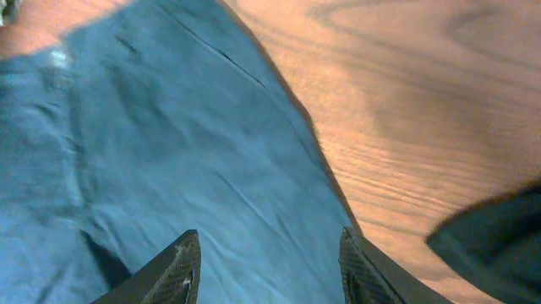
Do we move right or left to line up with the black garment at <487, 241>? The black garment at <487, 241>? right.
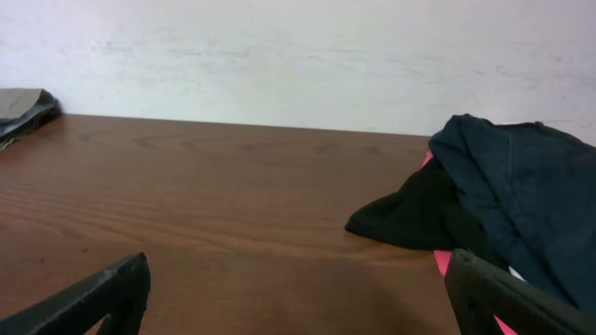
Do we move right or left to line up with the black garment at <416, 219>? The black garment at <416, 219>? right.
